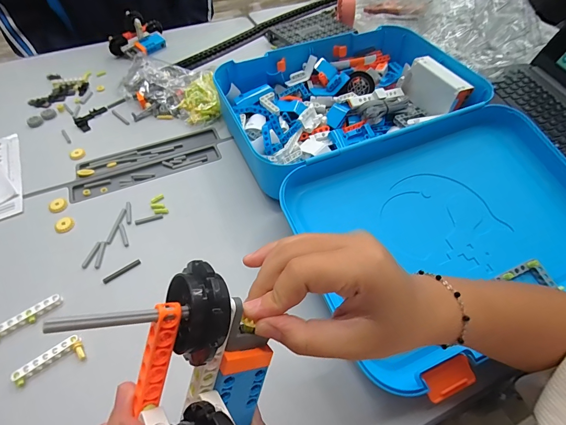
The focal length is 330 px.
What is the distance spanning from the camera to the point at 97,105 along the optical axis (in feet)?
2.093

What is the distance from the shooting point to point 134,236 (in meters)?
0.461

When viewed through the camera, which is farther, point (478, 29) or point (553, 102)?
point (478, 29)

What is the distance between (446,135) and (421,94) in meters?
0.143

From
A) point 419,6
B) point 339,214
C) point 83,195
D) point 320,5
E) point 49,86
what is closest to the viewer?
point 339,214

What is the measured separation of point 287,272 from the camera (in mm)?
175

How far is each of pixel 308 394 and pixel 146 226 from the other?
1.015 ft

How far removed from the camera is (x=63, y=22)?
849mm

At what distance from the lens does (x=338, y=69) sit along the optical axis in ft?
2.001

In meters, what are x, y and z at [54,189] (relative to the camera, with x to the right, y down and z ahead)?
(-0.359, -0.036, 0.510)

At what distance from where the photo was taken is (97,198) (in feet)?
1.650

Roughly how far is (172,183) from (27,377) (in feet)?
0.976

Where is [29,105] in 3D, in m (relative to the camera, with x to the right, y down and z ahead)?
(-0.495, -0.209, 0.636)

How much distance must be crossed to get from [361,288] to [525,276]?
1.183 ft

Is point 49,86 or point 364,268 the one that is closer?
point 364,268

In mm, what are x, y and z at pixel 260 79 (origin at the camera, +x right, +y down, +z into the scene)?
(-41, -244, 596)

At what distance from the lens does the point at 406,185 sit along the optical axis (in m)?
0.458

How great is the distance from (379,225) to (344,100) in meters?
0.256

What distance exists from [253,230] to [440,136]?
1.012ft

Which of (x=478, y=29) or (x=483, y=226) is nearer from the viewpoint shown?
(x=483, y=226)

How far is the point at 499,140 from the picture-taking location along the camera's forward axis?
50.0cm

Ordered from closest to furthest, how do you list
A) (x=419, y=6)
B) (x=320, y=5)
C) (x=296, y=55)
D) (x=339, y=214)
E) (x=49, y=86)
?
(x=339, y=214) → (x=296, y=55) → (x=49, y=86) → (x=419, y=6) → (x=320, y=5)

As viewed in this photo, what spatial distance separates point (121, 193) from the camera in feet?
1.668
